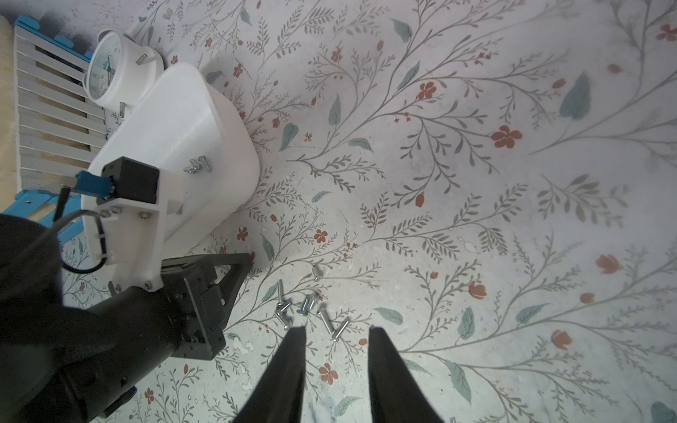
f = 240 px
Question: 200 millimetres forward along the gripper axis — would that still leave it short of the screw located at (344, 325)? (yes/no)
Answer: no

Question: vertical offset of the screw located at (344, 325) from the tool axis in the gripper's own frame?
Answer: 105 millimetres down

